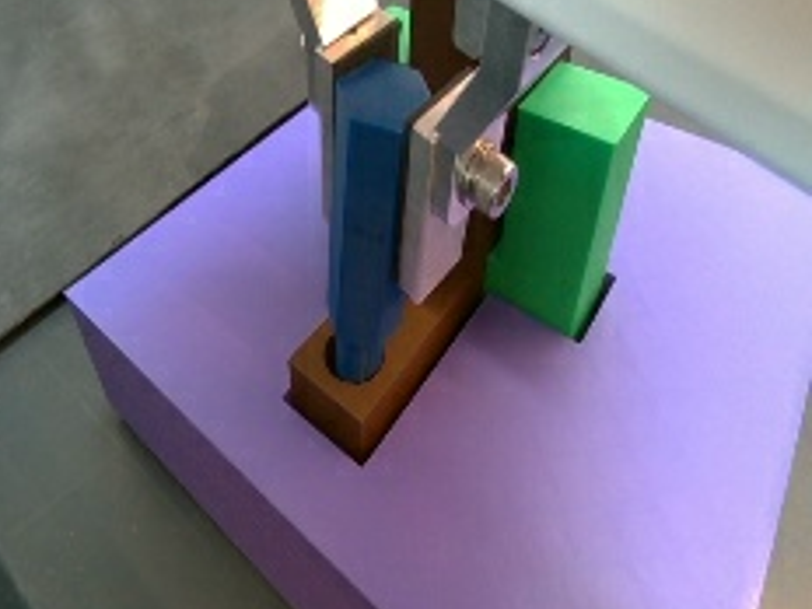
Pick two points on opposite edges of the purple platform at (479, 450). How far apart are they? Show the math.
True size ≈ 22.1 cm
Endpoints: (144, 440), (787, 460)
Size in pixels = √((787 - 144)² + (460 - 440)²) = 643 px
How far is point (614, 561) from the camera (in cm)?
14.2
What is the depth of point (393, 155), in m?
0.116
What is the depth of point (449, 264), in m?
0.140
